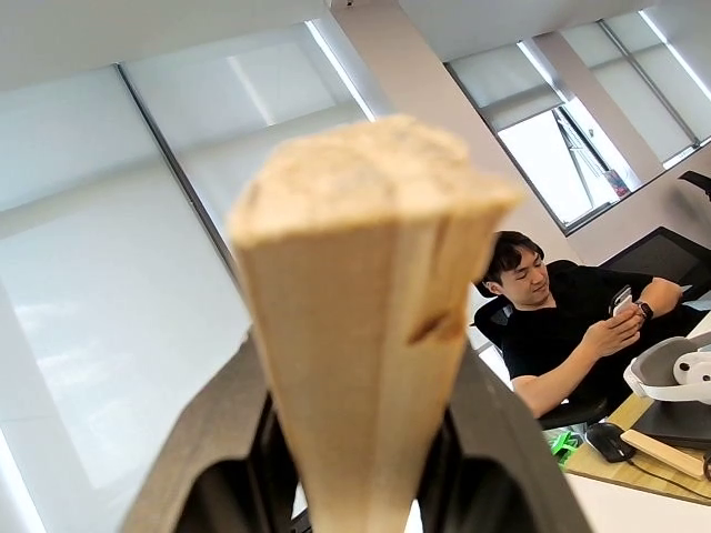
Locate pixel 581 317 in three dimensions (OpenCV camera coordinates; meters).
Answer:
(0.727, 0.100, 1.084)

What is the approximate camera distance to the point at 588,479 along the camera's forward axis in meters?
0.565

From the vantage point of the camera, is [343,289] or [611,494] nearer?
[343,289]

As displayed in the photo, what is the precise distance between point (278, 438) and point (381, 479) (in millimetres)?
23

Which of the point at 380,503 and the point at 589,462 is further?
the point at 589,462

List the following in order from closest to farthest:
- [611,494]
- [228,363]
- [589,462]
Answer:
[228,363] < [611,494] < [589,462]

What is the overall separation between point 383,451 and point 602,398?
1151mm

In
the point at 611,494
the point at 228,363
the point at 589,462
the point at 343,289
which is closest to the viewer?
the point at 343,289

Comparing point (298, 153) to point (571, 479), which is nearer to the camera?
point (298, 153)

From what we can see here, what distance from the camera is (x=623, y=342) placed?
3.012 feet

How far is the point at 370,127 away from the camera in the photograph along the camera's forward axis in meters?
0.064

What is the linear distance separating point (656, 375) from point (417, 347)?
774 millimetres

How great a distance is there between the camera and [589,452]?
25.01 inches

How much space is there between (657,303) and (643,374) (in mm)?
580

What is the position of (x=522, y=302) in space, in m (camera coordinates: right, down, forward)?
(0.574, 0.058, 1.153)

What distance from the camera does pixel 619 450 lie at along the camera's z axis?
575 millimetres

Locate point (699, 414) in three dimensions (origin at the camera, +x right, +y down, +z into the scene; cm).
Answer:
(55.5, 20.8, 53.3)

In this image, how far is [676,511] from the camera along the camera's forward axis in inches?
16.63

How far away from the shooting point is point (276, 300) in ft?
0.158

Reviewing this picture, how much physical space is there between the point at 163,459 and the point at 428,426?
0.149ft

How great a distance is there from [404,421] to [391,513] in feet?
0.095

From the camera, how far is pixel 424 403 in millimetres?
59

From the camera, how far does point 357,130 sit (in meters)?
0.064
